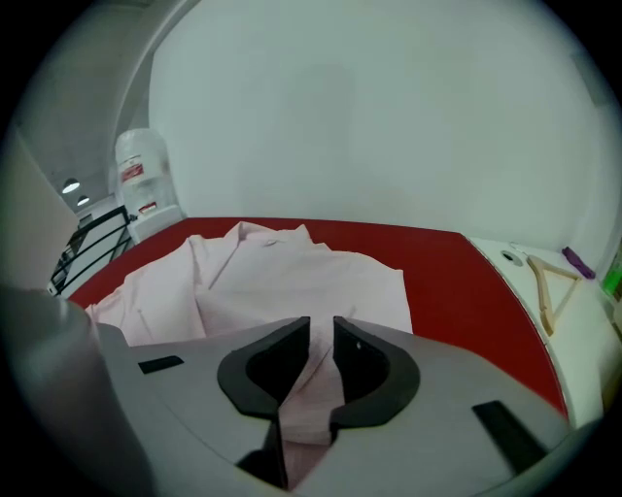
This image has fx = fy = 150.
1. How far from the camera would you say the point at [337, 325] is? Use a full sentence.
In camera coordinates, the point at [337, 325] has a depth of 3.7 inches.
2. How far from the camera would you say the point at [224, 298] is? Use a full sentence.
In camera coordinates, the point at [224, 298] has a depth of 6.6 inches.
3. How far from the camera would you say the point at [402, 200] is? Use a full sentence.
In camera coordinates, the point at [402, 200] has a depth of 12.9 inches.
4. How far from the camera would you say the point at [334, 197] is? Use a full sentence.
In camera coordinates, the point at [334, 197] has a depth of 15.1 inches.
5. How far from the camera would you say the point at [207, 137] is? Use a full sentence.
In camera coordinates, the point at [207, 137] has a depth of 15.9 inches.
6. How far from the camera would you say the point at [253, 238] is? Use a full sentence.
In camera coordinates, the point at [253, 238] has a depth of 12.9 inches.
